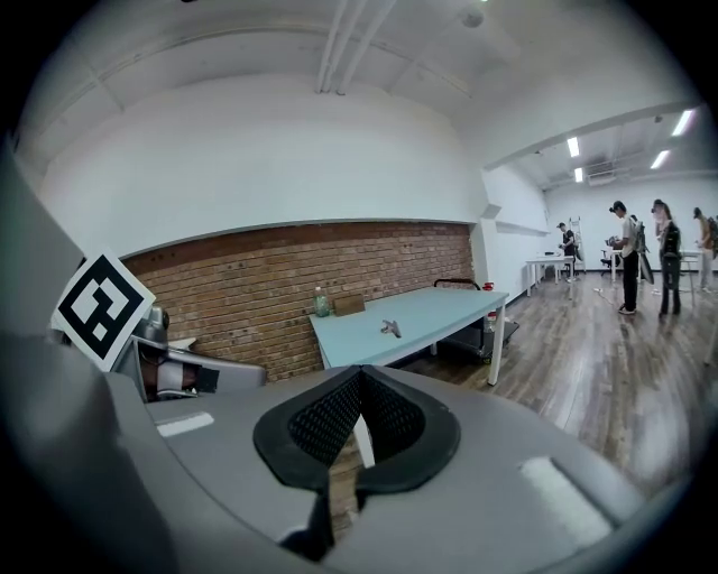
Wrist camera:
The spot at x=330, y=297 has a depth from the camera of 1.286 m.
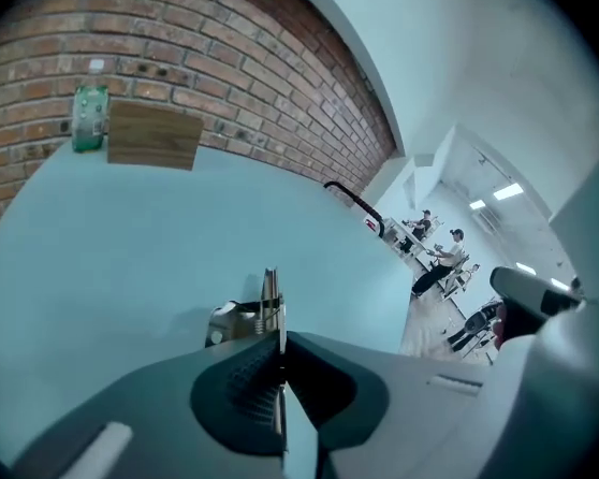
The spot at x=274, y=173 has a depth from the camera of 0.659 m.
